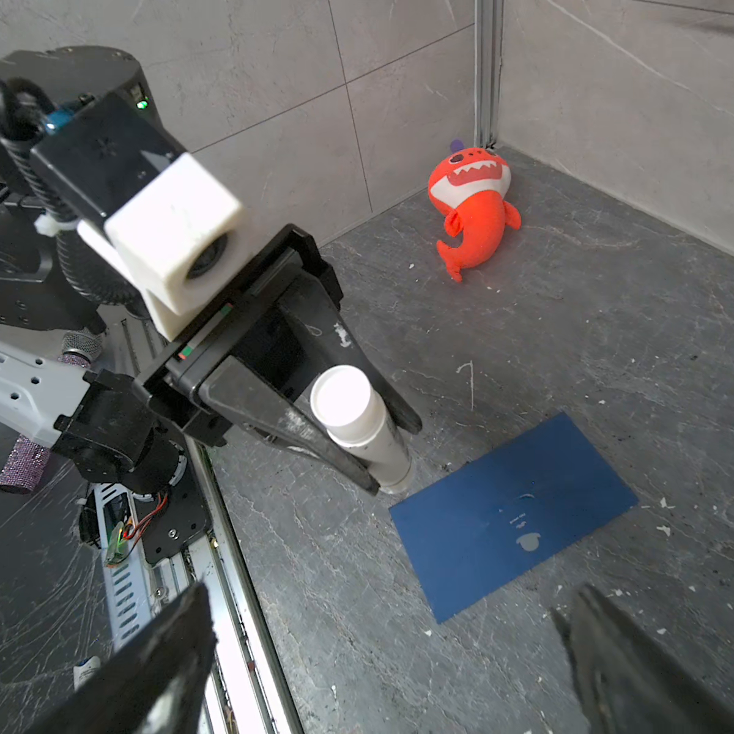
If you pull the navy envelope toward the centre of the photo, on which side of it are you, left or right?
left
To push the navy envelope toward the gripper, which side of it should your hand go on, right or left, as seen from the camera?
right
